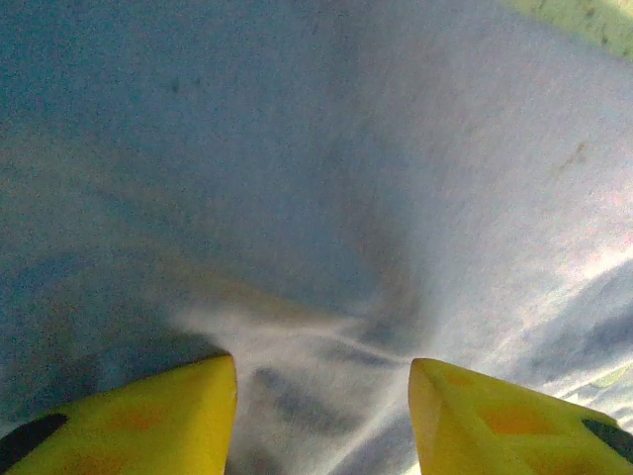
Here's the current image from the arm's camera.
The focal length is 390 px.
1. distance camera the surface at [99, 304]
0.078 meters
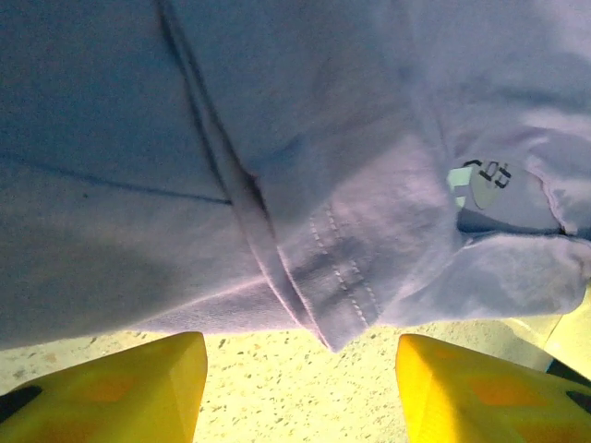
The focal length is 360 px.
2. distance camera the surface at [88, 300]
0.097 meters
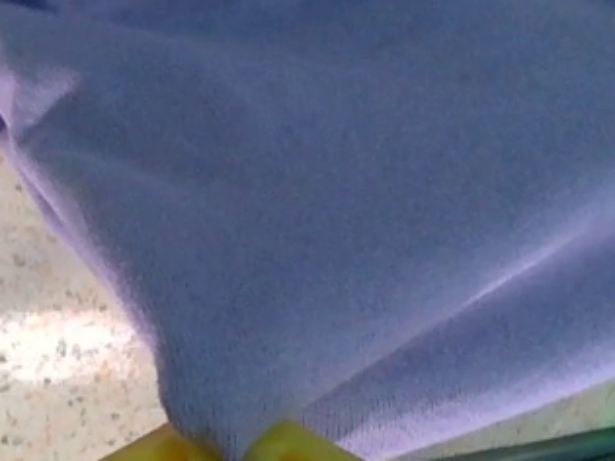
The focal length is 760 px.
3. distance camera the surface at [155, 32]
0.167 meters
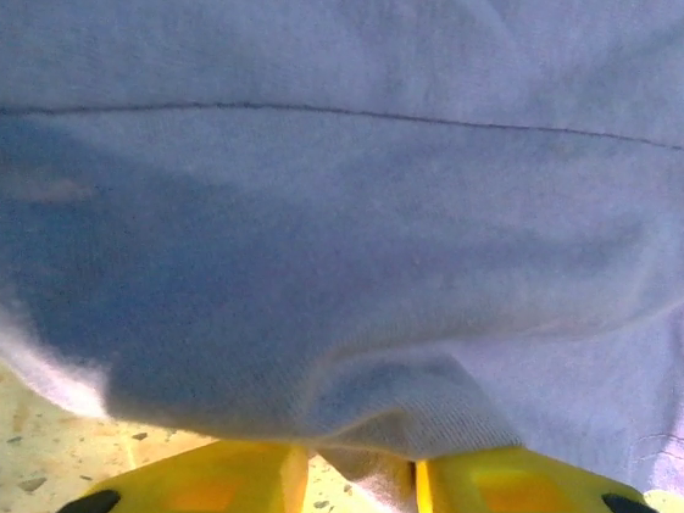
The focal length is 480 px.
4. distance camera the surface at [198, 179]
0.062 meters
